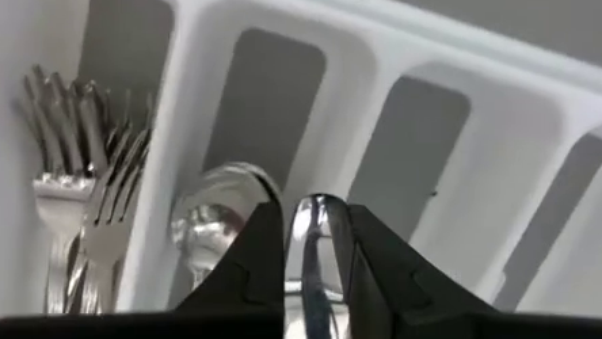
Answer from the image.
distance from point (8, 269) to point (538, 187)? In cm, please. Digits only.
20

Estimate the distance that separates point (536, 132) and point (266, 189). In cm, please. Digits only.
9

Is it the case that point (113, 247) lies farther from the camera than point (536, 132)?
yes

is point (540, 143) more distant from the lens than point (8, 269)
no

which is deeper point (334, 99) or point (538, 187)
point (334, 99)

